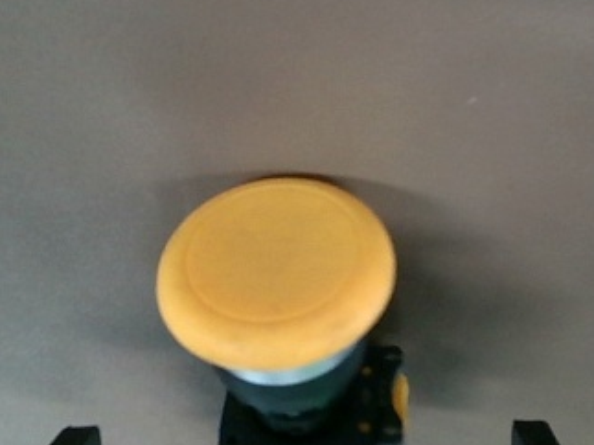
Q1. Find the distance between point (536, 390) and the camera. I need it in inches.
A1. 6.4

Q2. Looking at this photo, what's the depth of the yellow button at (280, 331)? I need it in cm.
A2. 11.1

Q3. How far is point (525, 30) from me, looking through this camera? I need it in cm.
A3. 10.5

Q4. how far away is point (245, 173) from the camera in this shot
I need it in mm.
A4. 128

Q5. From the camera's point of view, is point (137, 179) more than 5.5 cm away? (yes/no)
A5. Yes.

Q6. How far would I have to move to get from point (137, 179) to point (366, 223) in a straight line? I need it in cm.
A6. 4.3

